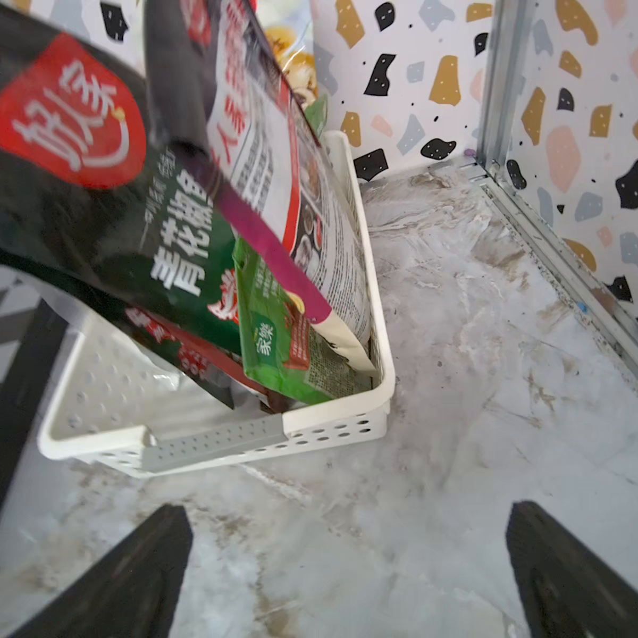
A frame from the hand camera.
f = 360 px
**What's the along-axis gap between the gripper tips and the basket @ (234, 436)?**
0.083 metres

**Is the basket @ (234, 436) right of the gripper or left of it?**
Left

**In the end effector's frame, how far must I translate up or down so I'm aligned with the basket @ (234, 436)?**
Down 0.052 metres

